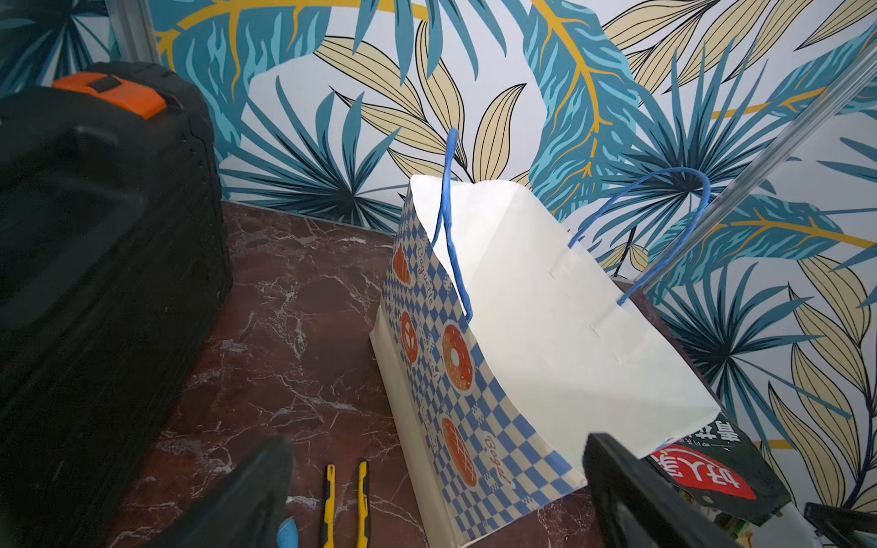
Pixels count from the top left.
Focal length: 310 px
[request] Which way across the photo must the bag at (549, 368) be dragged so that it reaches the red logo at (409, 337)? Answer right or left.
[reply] left
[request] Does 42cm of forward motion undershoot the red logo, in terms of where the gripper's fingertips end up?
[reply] nope
